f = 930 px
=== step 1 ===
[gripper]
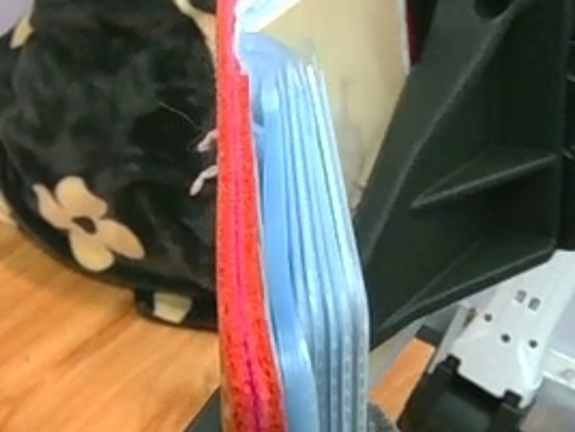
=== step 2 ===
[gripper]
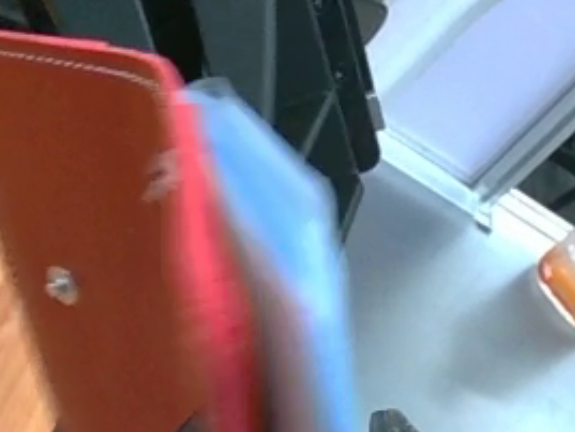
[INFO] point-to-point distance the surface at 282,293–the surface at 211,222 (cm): 1.1
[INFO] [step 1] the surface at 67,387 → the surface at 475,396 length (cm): 31.9
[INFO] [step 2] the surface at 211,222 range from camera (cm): 10.3
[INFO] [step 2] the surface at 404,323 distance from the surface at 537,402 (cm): 14.9
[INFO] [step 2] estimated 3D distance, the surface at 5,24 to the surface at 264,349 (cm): 67.7
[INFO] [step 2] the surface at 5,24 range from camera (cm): 72.4
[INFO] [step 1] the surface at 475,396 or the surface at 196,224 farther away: surface at 196,224
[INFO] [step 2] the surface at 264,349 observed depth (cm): 10.1
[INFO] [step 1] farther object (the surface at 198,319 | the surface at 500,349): surface at 198,319
